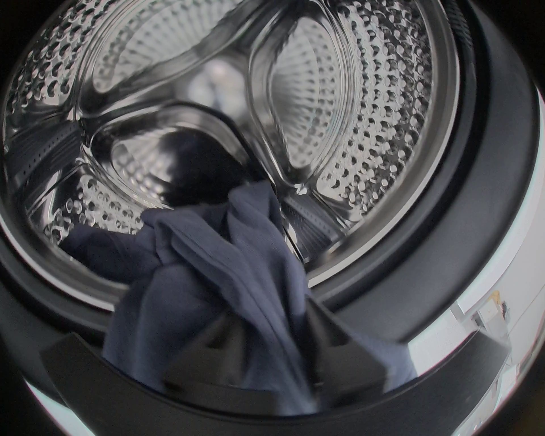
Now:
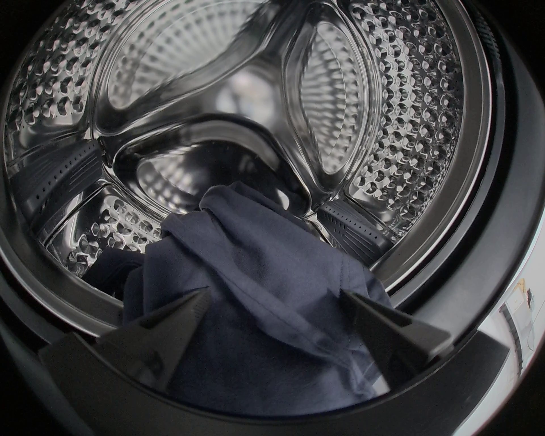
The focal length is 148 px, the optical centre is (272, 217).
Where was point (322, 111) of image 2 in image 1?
[293, 107]
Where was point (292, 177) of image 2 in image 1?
[258, 167]
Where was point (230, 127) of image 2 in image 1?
[199, 116]
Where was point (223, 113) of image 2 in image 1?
[193, 102]
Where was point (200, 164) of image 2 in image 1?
[171, 150]
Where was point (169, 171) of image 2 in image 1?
[142, 154]
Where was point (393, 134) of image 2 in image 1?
[363, 133]
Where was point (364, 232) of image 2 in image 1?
[319, 226]
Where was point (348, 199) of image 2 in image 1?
[313, 193]
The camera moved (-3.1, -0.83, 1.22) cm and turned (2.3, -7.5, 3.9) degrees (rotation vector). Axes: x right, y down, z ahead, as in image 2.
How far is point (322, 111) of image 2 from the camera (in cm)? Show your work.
Same point in image 1: (293, 107)
Lens distortion: too large to triangulate
Depth ≈ 20.6 cm
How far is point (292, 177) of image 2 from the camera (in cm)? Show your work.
Same point in image 1: (258, 167)
Lens distortion: small
With the camera's turn undone = (258, 167) rotated by (-2.3, 7.5, -3.9) degrees = (274, 174)
Parallax in x = 274 − 292 = -18 px
Pixels from centre = 274 − 272 = 2 px
Depth = (focal length × move right − pixels from centre × move ahead) ÷ parallax = (148 × (-3.1) − 2 × 1.22) ÷ (-18) = (-458.8 − 2.44) ÷ (-18) = -461.24 ÷ (-18) = 25.6 cm
